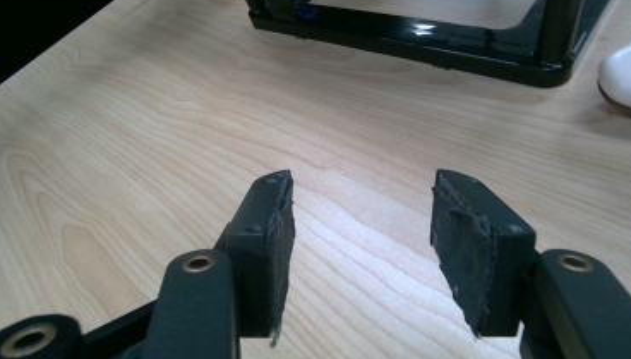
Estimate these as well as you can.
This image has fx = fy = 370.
Query: Work out how much farther the point at (9, 206) lies from the camera than the point at (582, 158) does. (in cm)
Result: 14.0 centimetres
Query: Let me know the depth of the point at (170, 141). (in cm)
Result: 28.9 centimetres
Query: Camera distance of the point at (306, 35)? (in cm)
Result: 30.7 centimetres
Query: What distance is the point at (520, 267) from the camera at? (in cm)
Result: 7.2 centimetres
